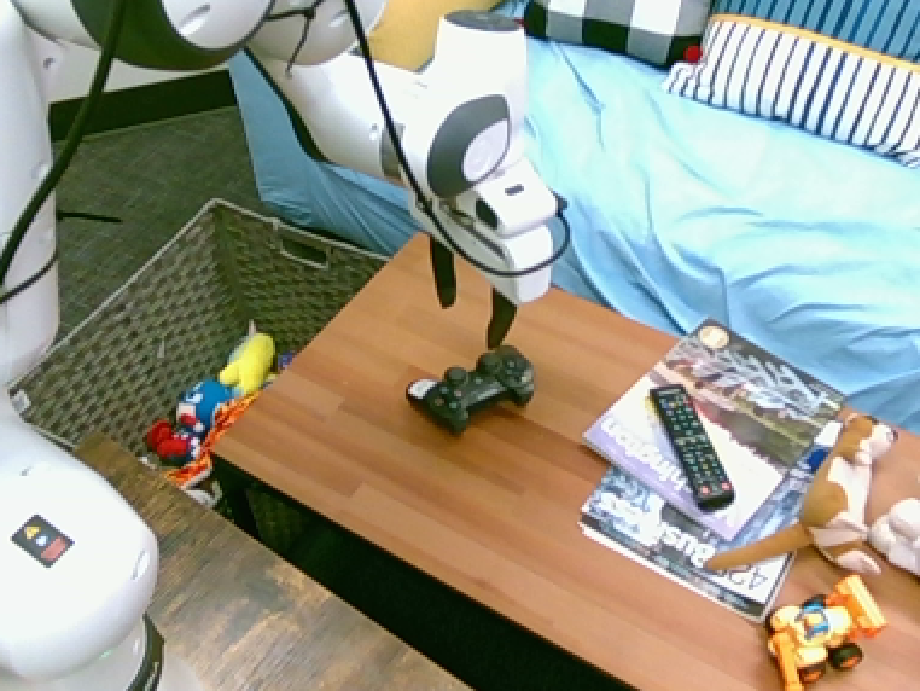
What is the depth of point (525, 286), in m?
0.957
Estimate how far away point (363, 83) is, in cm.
85.1
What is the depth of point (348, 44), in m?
0.636
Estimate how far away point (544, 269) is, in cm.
96.2
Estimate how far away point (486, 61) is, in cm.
85.0
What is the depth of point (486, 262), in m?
0.996
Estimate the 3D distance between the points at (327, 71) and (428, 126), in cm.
16.5
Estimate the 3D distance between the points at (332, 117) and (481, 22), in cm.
15.6
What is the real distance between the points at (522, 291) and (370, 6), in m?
0.393
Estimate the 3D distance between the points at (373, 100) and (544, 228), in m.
0.212
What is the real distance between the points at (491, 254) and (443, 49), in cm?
21.6
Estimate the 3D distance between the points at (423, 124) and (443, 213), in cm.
22.0
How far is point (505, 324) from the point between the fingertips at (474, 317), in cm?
5.8
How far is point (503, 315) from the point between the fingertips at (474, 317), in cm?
7.1
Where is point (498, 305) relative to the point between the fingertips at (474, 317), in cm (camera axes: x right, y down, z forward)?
2.4, -1.2, -7.8
